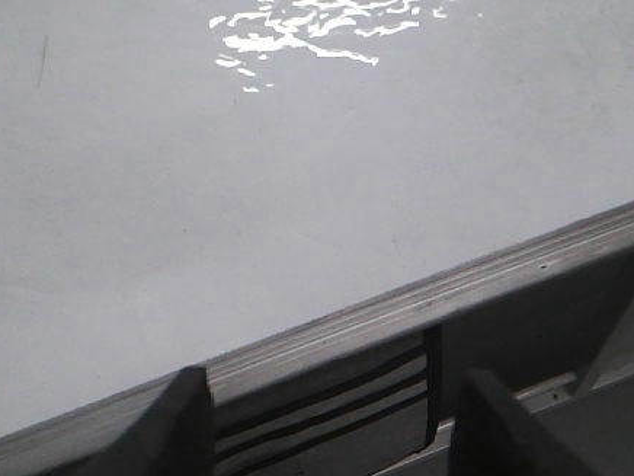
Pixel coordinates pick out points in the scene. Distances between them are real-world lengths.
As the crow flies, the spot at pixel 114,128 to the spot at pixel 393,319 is 13 centimetres.
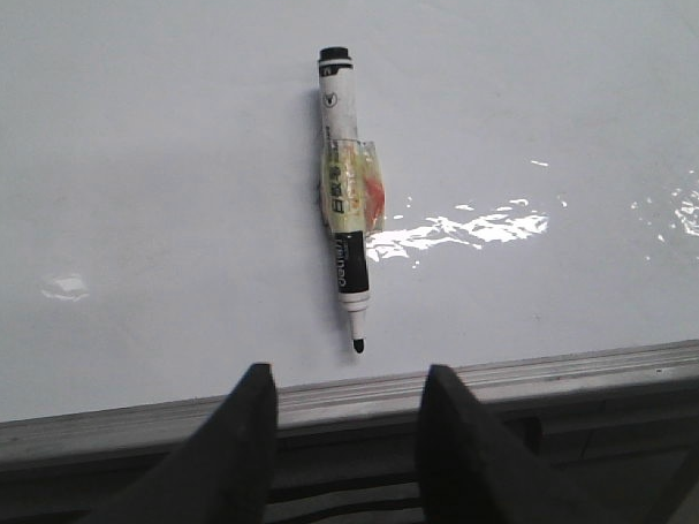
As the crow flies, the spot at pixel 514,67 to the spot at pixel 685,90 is 9 centimetres.
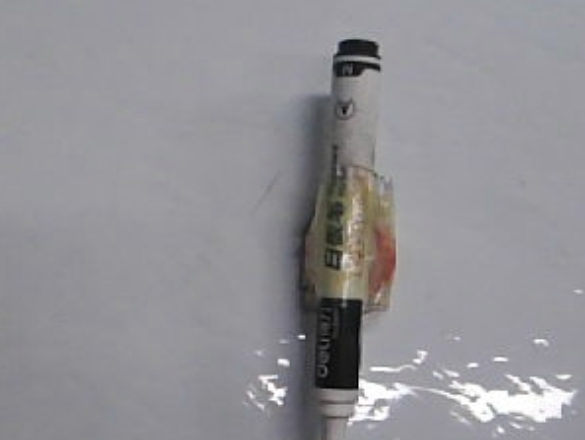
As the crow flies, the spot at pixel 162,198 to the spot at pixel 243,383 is 7 centimetres.
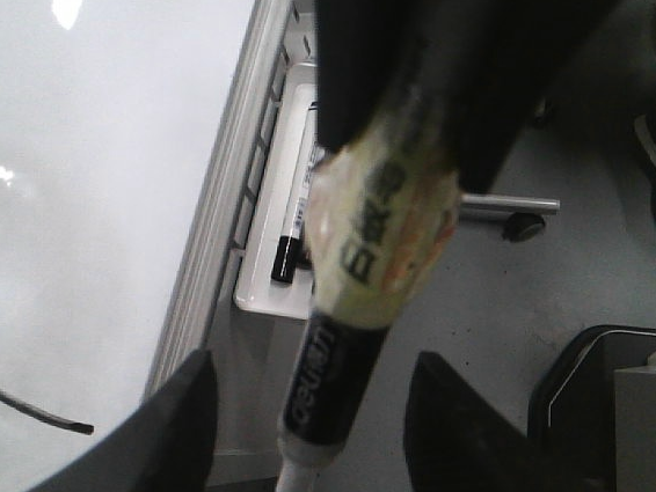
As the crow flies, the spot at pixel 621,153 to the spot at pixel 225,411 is 101 centimetres.
